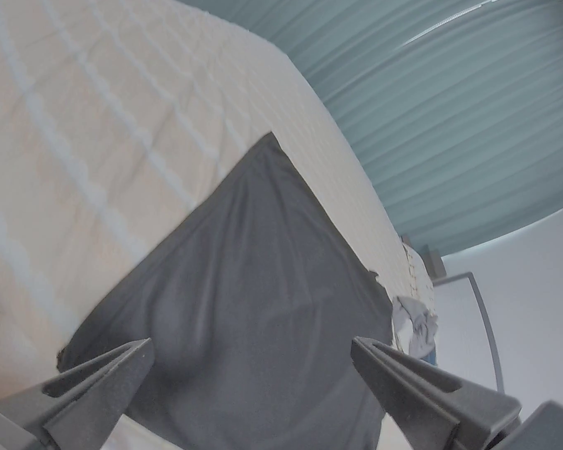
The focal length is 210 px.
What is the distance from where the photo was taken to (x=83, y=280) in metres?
0.107

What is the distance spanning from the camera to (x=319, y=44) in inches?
49.30

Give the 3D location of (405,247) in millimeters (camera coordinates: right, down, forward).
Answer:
(928, 156, 1512)

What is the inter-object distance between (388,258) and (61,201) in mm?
1031

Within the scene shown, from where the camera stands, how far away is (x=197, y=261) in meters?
0.182

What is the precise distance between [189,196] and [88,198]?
9.9 cm

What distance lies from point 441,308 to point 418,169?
3.428 ft

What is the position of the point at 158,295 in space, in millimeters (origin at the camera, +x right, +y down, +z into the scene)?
(-94, 55, 144)

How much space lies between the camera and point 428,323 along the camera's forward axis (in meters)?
0.662

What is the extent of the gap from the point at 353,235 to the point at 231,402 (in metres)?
0.519

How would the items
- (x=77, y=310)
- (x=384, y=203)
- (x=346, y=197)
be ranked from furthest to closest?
1. (x=384, y=203)
2. (x=346, y=197)
3. (x=77, y=310)

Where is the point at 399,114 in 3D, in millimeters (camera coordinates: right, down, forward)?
(839, -767, 1346)

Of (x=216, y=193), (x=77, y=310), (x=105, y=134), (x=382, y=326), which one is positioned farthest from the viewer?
(x=382, y=326)

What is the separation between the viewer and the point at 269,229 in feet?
0.941

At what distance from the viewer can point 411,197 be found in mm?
1609

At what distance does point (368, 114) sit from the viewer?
141.2 cm

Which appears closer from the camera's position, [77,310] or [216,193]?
[77,310]

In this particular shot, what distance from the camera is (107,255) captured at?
0.416 feet

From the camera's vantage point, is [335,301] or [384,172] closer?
[335,301]

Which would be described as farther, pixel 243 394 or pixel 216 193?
pixel 216 193

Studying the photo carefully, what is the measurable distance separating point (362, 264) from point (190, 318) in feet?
1.557

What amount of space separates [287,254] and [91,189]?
0.242m

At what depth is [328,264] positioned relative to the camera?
15.29 inches
